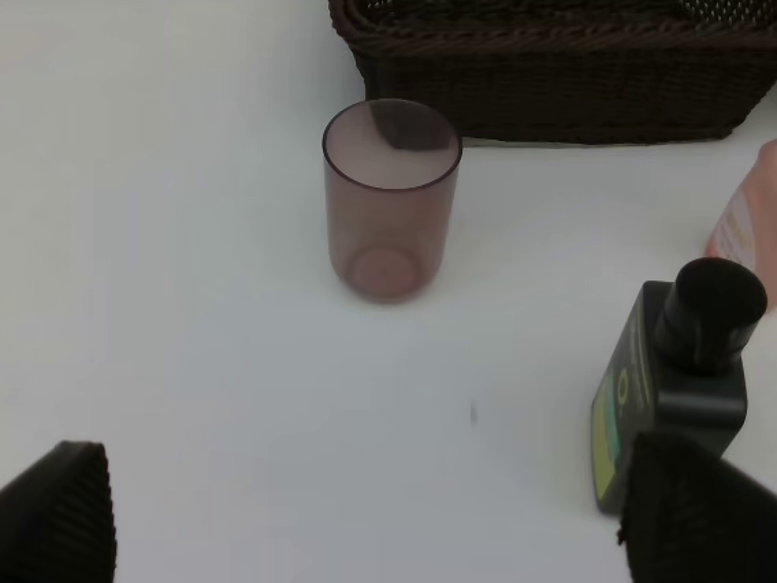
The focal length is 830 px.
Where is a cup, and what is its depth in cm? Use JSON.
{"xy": [389, 199], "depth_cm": 39.5}
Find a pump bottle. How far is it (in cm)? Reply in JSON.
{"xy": [680, 385], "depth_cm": 31.0}
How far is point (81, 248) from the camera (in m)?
0.491
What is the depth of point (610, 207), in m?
0.513
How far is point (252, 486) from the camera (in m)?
0.397
